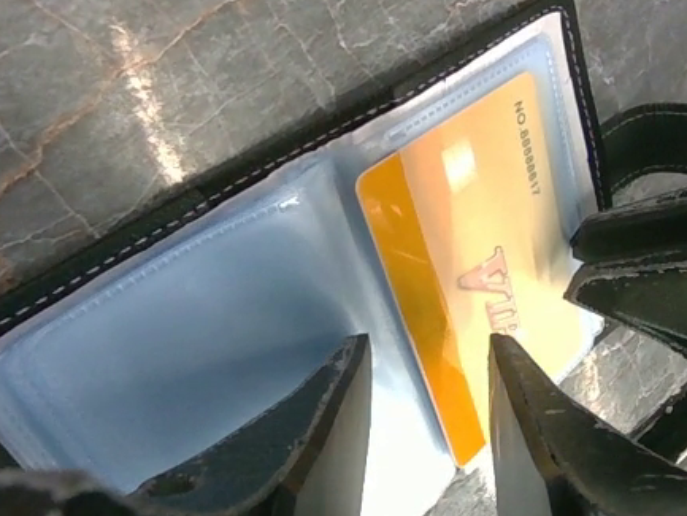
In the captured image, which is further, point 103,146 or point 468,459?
point 468,459

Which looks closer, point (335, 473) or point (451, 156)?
point (335, 473)

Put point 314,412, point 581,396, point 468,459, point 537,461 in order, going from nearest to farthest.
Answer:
point 537,461, point 314,412, point 468,459, point 581,396

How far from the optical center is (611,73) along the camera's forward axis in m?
0.179

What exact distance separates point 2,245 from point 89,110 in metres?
0.025

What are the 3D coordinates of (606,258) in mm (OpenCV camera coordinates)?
(67, 0, 167)

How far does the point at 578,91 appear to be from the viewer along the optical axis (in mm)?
166

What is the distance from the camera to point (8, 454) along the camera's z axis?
11.8cm

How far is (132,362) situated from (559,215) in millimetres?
106

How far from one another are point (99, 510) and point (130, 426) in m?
0.092

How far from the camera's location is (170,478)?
0.261 feet

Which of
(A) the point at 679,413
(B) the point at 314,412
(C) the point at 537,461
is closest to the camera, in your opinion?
(C) the point at 537,461

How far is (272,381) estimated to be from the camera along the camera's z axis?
0.139 m

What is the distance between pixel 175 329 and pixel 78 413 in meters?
0.020

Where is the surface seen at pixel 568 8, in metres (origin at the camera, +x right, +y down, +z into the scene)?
(0.055, -0.061, 0.162)

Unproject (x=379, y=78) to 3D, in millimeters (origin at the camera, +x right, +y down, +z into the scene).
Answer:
(8, -37, 143)

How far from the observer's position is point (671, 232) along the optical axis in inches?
6.35

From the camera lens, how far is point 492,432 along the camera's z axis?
5.49 inches

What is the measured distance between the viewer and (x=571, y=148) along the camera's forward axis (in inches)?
6.57

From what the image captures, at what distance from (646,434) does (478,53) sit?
18.2 centimetres

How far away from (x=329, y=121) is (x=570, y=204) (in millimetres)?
70

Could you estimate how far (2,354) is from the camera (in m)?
0.111

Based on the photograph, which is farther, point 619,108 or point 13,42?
point 619,108
